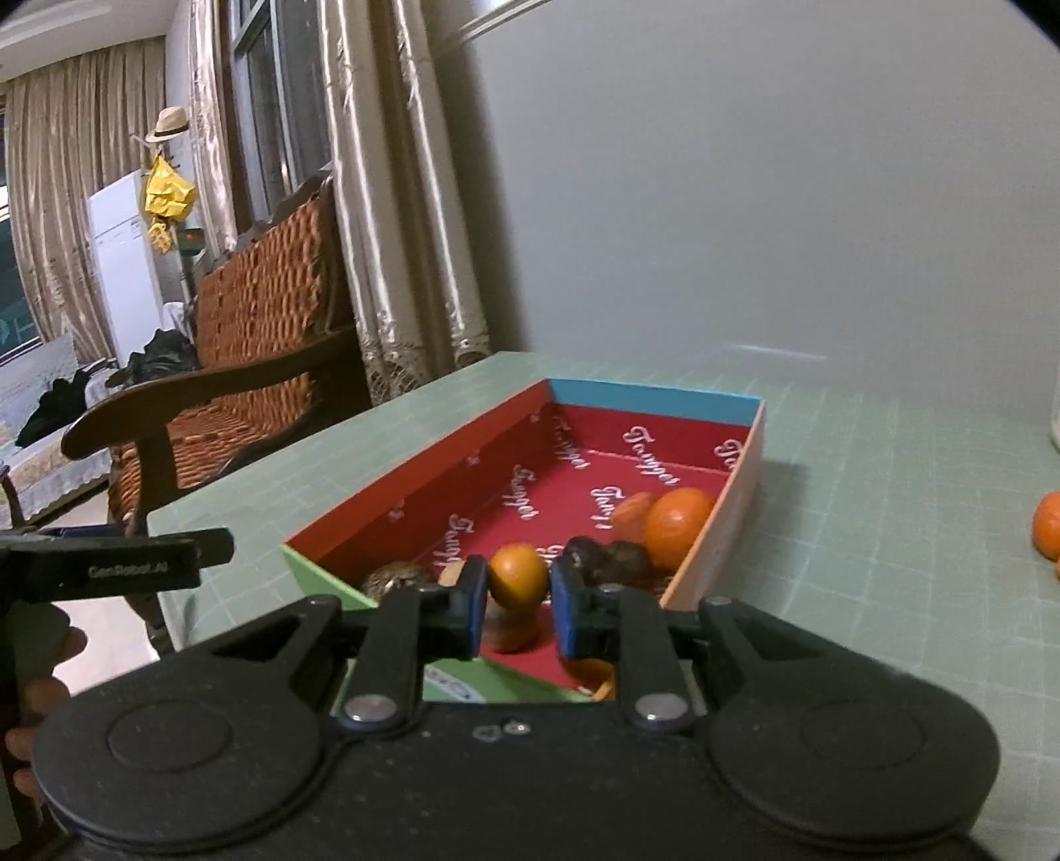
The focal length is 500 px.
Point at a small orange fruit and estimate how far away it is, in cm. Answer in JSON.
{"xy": [675, 521], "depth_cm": 22.6}
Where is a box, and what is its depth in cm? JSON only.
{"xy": [538, 470], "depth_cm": 36.6}
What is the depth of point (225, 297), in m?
1.460
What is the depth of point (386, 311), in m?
0.725
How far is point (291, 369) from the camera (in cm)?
76.3
